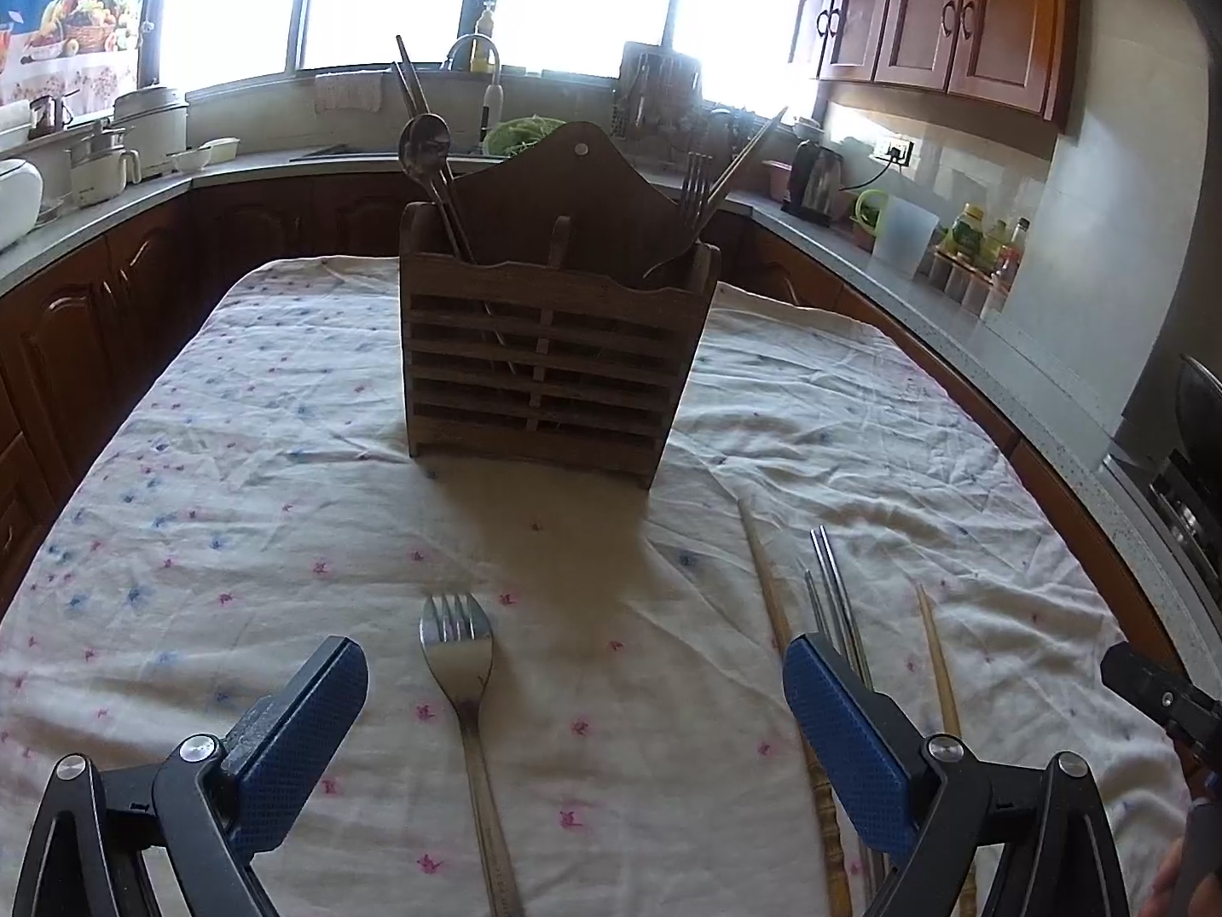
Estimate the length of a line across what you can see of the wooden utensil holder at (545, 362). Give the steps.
Physical span ≈ 14.3 cm
Edge pixels: (401, 324), (690, 363)
Span in the image = √((690 − 401)² + (363 − 324)²) = 292 px
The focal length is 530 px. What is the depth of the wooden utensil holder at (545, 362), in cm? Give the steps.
Distance = focal length × physical span ÷ span in the image = 530 × 14.3 ÷ 292 = 26.0 cm
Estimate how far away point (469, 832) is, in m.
0.15
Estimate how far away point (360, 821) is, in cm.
14.2
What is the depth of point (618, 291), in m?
0.23
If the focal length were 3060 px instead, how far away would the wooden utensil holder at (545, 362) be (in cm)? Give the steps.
Distance = focal length × physical span ÷ span in the image = 3060 × 14.3 ÷ 292 = 149.9 cm
